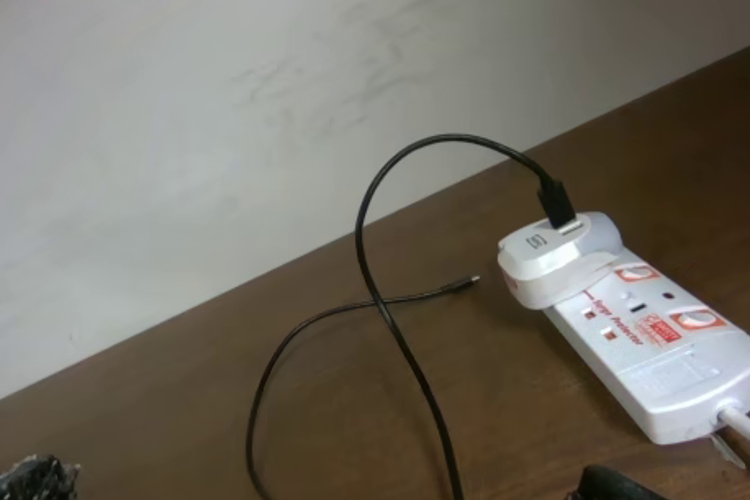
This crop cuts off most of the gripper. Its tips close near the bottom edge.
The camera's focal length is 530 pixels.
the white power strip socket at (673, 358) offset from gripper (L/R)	right: 17.2 cm
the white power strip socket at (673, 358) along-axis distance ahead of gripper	15.3 cm
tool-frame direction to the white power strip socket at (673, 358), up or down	down
